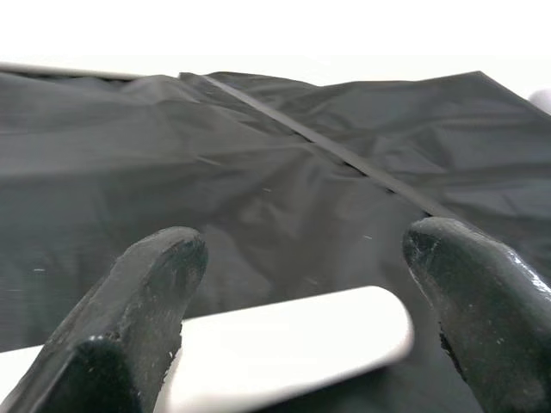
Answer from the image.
Give the 3D distance separating the point at <504, 374> and the point at <193, 83>. A rough figure will do.
Answer: 509 millimetres
Is the point at <283, 270> less than 360 millimetres from the camera?
Answer: yep
How far does the point at <360, 163> lie from the point of view of this shot? A rough figure will do.
Answer: 279 millimetres
